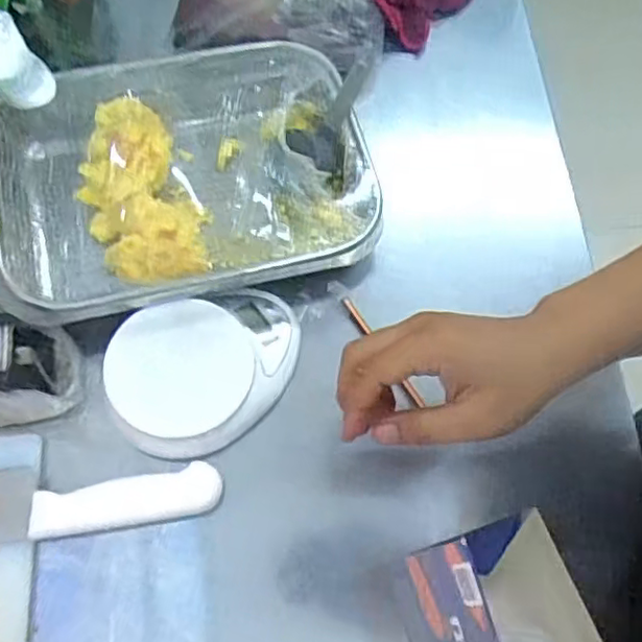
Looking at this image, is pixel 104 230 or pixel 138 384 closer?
pixel 138 384

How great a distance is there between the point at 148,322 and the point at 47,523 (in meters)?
0.15

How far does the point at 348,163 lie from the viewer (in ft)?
1.78

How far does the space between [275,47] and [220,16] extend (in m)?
0.08

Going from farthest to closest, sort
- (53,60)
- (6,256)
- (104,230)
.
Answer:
(53,60) > (104,230) > (6,256)

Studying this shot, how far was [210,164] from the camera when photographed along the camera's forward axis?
1.925ft

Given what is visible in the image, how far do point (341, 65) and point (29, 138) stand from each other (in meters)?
0.28

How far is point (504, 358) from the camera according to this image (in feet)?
1.26

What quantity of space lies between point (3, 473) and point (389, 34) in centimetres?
50.4

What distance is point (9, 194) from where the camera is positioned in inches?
20.54

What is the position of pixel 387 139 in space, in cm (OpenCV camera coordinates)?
(7.0, -19.0, 69.9)

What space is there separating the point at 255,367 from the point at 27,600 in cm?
21.9

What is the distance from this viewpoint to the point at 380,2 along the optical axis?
62.5 cm

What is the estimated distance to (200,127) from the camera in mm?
587

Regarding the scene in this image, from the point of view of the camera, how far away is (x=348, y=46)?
0.61 m

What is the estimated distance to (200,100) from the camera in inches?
22.92

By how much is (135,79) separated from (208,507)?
0.36m

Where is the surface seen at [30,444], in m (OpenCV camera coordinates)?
(-0.213, 0.090, 0.490)

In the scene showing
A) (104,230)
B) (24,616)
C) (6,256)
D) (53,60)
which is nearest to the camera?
(24,616)

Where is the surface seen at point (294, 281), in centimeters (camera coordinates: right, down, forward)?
(-2.1, -3.2, 54.7)

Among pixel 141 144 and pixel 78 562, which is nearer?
pixel 78 562

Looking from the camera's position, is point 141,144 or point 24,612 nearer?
point 24,612

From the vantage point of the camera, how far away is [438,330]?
1.273ft
